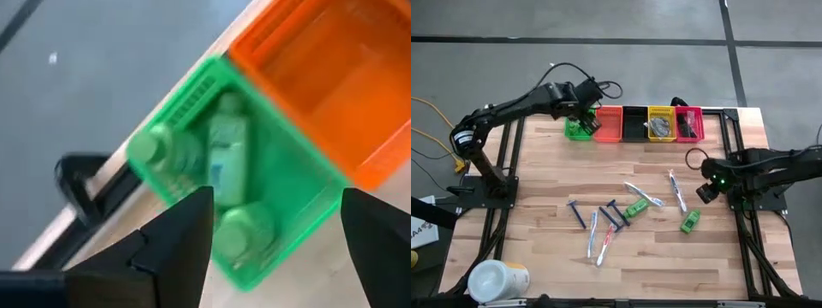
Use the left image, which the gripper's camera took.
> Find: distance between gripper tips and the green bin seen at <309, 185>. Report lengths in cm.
19
